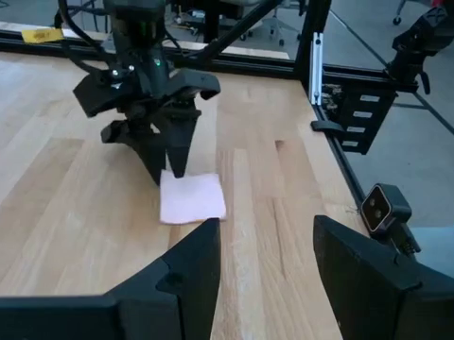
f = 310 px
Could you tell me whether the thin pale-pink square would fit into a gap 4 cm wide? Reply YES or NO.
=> NO
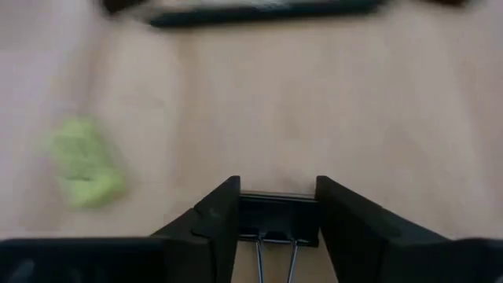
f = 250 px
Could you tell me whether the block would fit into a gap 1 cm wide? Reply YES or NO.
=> NO
